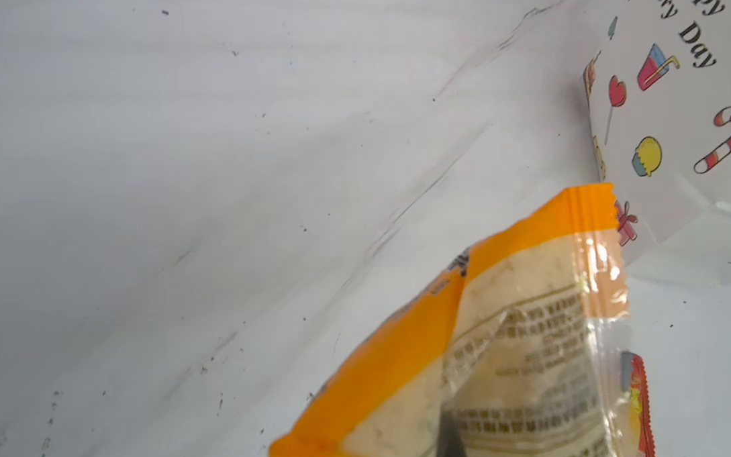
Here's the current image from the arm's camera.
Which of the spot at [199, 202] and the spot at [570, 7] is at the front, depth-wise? The spot at [199, 202].
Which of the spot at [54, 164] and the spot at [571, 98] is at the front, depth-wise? The spot at [54, 164].
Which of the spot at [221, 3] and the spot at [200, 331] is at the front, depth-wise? The spot at [200, 331].
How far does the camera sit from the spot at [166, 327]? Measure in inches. Roughly 10.4 in.
